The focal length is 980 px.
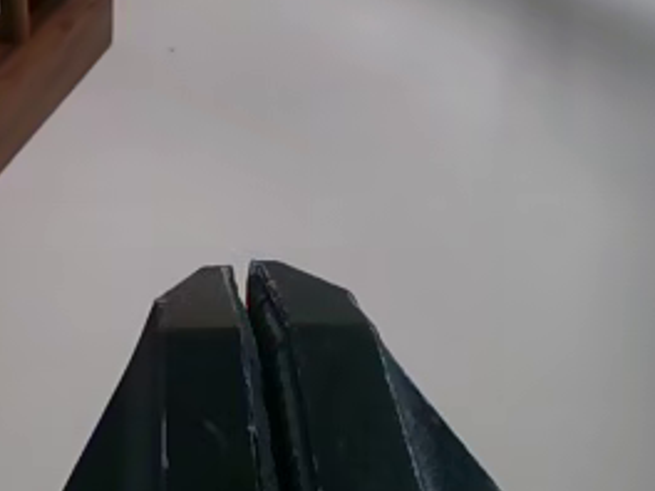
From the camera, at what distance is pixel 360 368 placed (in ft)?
0.26

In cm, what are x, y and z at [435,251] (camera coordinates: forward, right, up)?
(23.3, 2.4, -0.1)

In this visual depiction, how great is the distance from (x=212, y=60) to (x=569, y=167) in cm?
10.8

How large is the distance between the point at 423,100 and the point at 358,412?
228 mm

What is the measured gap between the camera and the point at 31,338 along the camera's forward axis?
0.19 m

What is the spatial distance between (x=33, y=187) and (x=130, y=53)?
7.9 cm

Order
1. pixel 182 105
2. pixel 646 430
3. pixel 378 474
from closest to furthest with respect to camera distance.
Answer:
pixel 378 474, pixel 646 430, pixel 182 105

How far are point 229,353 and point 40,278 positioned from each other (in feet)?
0.46

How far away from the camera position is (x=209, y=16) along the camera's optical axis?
0.32 meters

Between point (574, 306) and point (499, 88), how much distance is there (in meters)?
0.10

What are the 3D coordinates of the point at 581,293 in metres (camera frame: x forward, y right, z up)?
(0.229, 0.055, -0.010)

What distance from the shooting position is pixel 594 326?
22.0 centimetres

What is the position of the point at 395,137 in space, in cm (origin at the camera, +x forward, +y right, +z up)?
(27.4, 1.8, 3.0)

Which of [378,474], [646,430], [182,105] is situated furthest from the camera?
[182,105]

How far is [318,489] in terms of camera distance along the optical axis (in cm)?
6.7

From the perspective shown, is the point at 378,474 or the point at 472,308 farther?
the point at 472,308

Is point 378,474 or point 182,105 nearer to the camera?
point 378,474

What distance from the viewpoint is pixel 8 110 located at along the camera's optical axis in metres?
0.24

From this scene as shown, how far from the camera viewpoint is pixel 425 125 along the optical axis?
282 mm

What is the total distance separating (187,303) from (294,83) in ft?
0.70

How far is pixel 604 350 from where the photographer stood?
21.4 cm

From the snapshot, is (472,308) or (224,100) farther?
(224,100)

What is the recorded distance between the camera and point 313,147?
0.27 m
